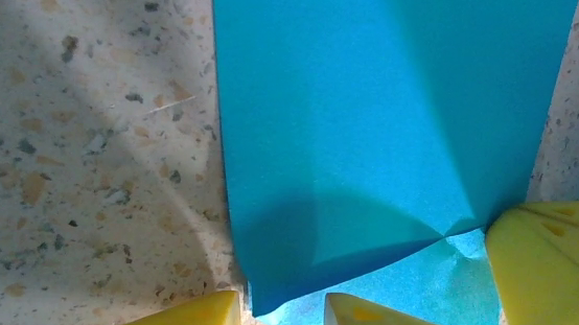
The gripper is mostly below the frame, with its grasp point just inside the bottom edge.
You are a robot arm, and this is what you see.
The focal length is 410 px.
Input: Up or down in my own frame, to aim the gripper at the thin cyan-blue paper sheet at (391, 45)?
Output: Up.
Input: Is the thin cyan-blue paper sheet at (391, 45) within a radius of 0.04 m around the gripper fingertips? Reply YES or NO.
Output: NO.
